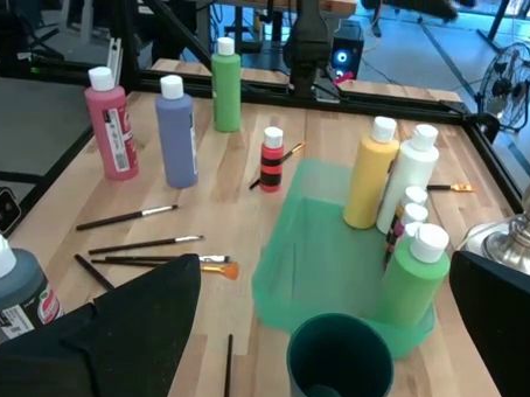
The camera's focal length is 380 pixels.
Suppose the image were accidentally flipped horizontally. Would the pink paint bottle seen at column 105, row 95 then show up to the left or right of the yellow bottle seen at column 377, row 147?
Right
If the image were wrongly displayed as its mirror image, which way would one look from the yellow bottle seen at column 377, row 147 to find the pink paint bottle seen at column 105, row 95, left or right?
Right
